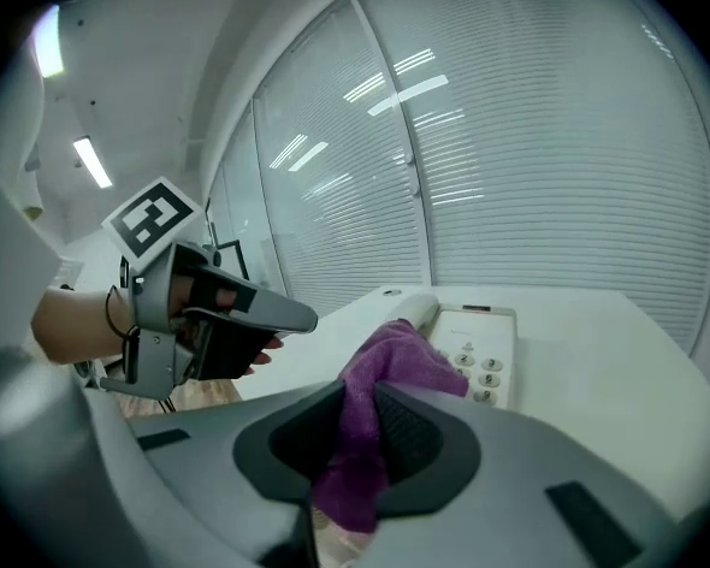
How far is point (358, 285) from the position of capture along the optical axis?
878mm

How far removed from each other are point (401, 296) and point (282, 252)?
1.025 m

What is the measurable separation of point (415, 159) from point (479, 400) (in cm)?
66.2

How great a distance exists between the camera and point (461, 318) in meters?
0.232

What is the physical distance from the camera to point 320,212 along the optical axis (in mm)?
894

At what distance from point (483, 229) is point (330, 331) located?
1.754 ft

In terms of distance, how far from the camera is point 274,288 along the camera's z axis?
5.059ft

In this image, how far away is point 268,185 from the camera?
3.783ft

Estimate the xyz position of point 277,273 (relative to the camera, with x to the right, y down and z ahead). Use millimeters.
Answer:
(-635, -85, 1421)

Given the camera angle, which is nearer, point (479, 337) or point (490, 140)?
point (479, 337)

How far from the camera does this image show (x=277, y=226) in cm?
122.3

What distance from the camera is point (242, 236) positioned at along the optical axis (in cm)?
177.9

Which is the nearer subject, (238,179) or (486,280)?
(486,280)

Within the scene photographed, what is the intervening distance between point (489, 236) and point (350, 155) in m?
0.620

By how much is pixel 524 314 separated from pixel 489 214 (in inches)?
12.27

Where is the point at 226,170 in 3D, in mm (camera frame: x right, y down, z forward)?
(-1523, -1355, 1700)

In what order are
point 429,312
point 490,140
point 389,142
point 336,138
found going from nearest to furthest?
point 429,312 < point 490,140 < point 389,142 < point 336,138

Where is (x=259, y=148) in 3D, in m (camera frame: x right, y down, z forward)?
(-0.736, -1.042, 1.120)

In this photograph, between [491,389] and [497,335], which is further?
[497,335]

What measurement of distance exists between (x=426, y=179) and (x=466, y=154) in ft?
0.495

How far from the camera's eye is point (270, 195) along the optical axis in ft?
3.860

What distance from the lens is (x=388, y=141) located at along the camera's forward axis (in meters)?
0.559

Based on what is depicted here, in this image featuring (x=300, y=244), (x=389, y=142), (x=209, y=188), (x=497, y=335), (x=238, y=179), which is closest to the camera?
(x=497, y=335)
